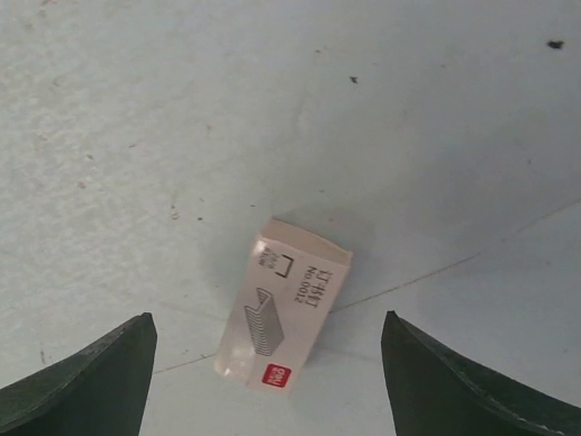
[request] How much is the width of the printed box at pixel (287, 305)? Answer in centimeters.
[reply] 2.9 cm wide.
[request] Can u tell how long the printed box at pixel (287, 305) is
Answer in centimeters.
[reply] My estimate is 5.6 cm.
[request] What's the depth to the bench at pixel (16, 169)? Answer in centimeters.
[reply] About 16.6 cm from the camera.
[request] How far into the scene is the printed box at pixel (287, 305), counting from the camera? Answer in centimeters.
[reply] Maybe 15.3 cm.
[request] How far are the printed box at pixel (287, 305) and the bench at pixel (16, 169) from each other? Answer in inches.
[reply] ~4.1 in
